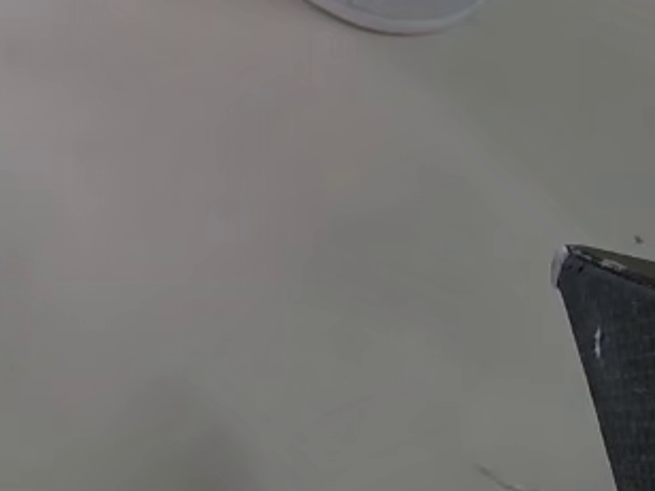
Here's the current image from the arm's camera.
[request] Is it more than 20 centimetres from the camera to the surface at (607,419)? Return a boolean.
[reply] False
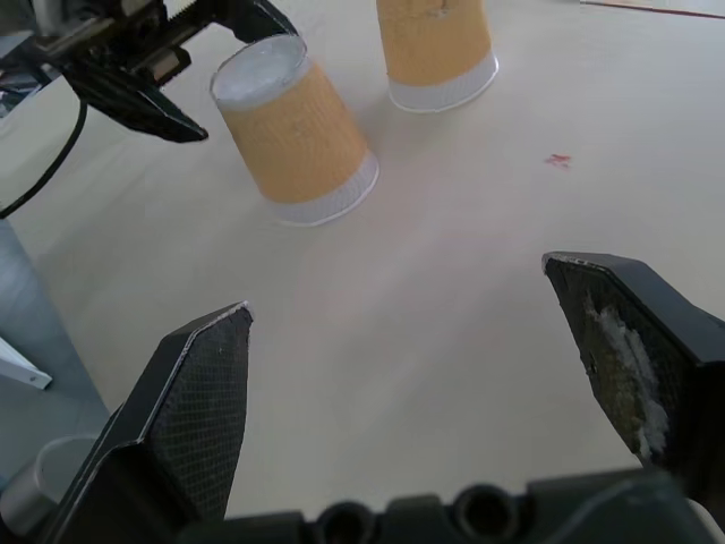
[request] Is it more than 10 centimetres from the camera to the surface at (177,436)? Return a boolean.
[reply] False
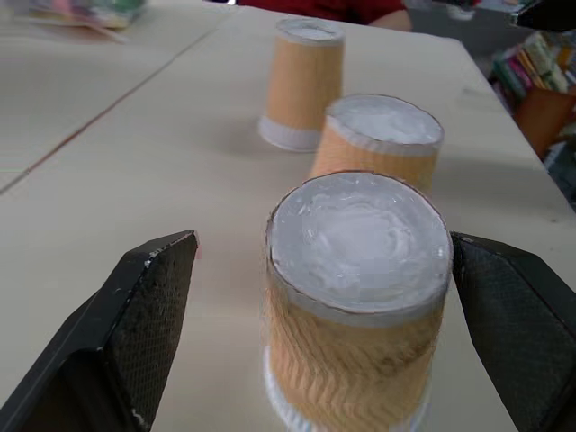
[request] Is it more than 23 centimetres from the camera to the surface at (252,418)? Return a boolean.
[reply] False
